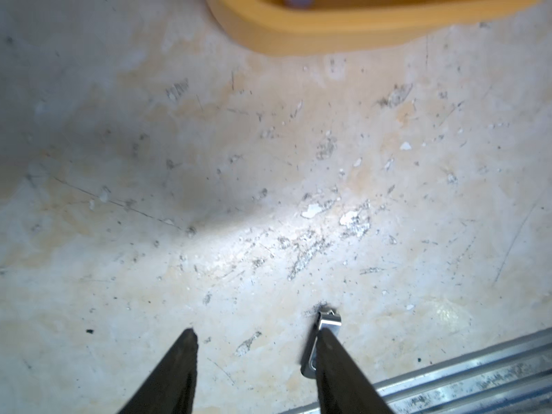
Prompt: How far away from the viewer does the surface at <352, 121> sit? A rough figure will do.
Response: 16 cm

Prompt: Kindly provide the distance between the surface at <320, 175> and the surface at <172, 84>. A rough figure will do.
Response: 11 cm

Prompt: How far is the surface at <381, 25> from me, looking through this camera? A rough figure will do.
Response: 8 cm

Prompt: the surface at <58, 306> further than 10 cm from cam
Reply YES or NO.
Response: YES

